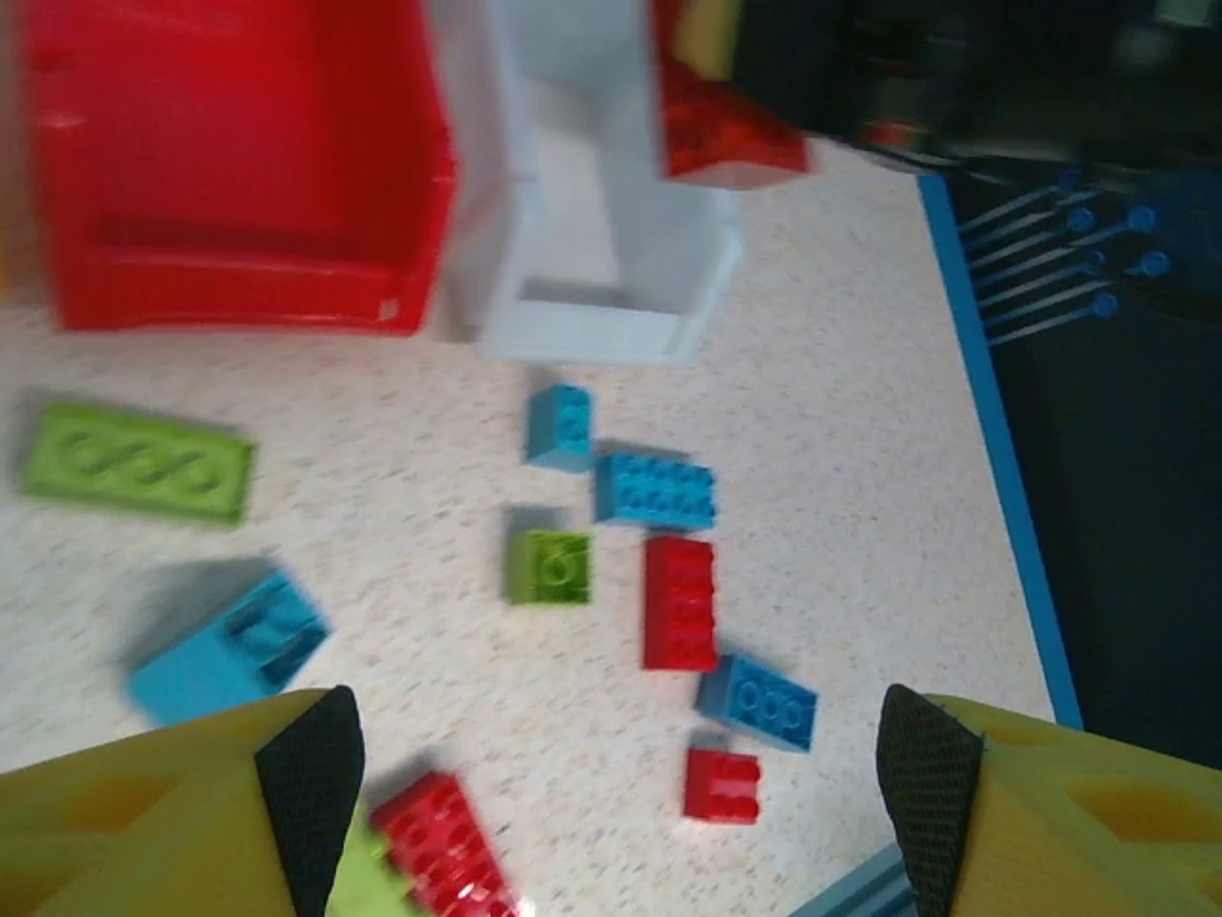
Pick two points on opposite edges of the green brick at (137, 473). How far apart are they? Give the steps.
True span ≈ 3.1 cm
Opposite edges: (131, 509), (147, 417)
Span in the image = √((147 − 131)² + (509 − 417)²) = 93 px
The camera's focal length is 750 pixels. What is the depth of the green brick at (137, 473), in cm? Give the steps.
Distance = focal length × true span ÷ span in the image = 750 × 3.1 ÷ 93 = 25.0 cm
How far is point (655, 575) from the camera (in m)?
0.36
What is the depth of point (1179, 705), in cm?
56.9
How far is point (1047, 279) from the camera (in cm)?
62.9
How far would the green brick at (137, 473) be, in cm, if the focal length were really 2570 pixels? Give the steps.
Distance = focal length × true span ÷ span in the image = 2570 × 3.1 ÷ 93 = 85.7 cm
